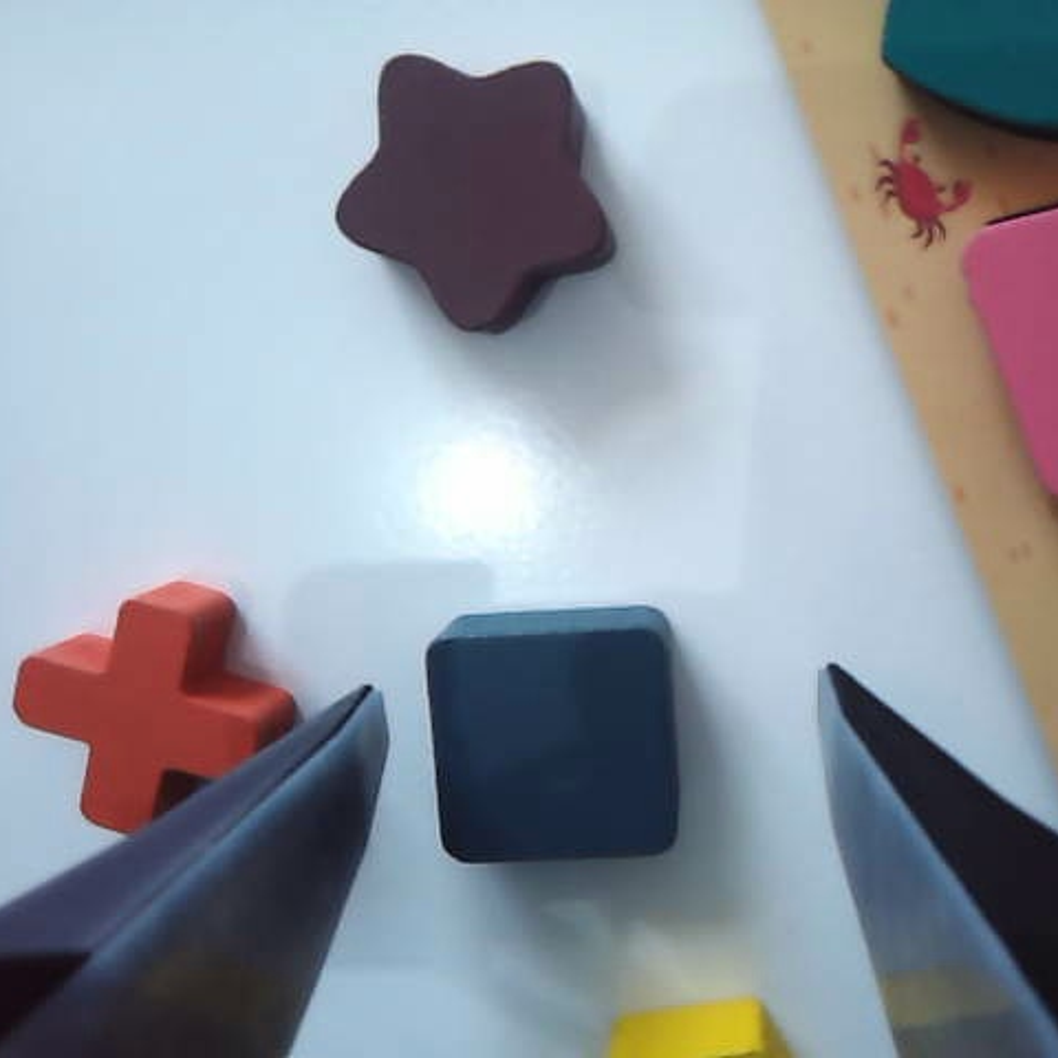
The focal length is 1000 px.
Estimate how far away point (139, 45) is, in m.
0.137
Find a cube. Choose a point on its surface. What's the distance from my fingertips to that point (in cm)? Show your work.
Where the fingertips would meet: pixel (598, 704), depth ≈ 13.7 cm
Cube: pixel (554, 730), depth ≈ 13.4 cm
Ahead = object depth − fingertip depth = 13.4 − 13.7 = -0.3 cm
Right of the fingertips ≈ -0.6 cm
Down from the fingertips ≈ 0.3 cm
Distance = √(ahead² + right² + down²) = √((-0.3)² + (-0.6)² + 0.3²) = 0.7 cm
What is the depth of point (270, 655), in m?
0.149
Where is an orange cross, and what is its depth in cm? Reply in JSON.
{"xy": [153, 702], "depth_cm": 13.6}
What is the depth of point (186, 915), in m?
0.091
